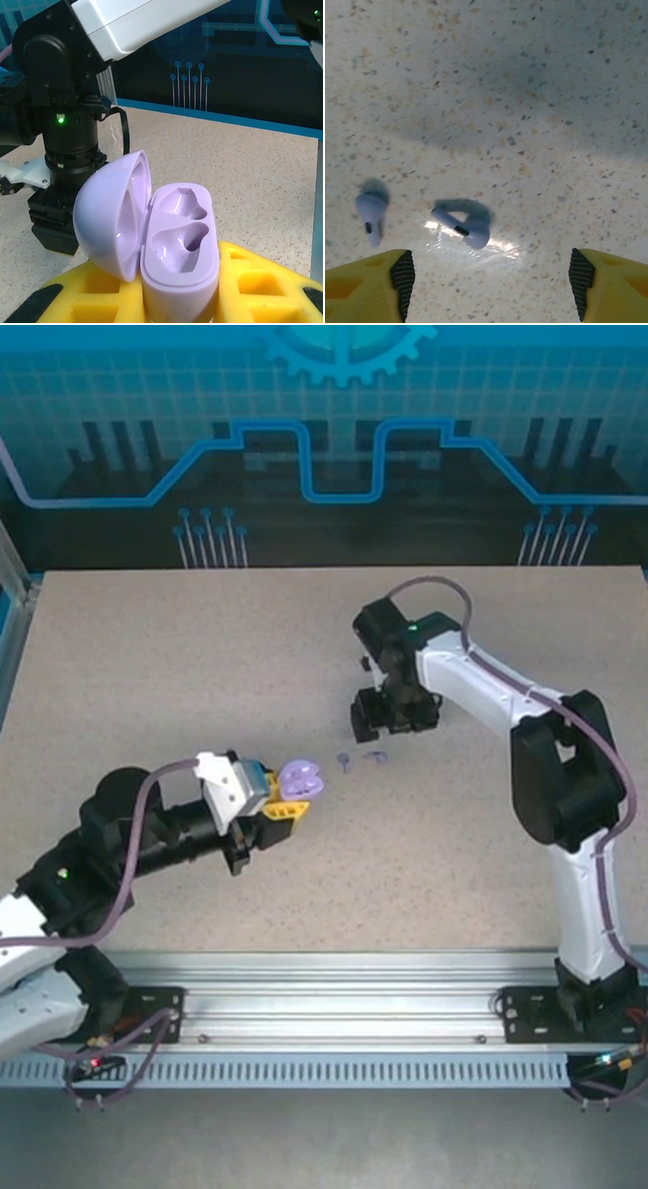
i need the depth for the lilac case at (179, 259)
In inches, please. 2.8in.
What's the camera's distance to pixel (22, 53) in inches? 8.2in.
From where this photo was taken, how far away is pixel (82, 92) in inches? 10.3in.
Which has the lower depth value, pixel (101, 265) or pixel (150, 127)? Pixel (101, 265).
